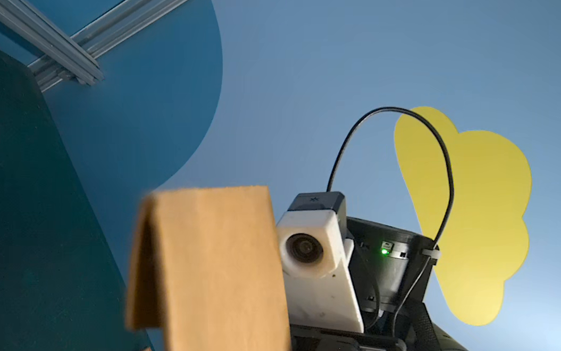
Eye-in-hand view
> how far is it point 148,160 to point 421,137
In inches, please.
About 17.6 in.
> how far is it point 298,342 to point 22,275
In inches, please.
About 12.1 in.
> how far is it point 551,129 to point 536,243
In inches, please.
About 6.4 in.
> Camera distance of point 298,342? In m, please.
About 0.209 m.
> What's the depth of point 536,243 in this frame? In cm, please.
About 65.4 cm.
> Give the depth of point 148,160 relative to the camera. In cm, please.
About 60.7 cm.
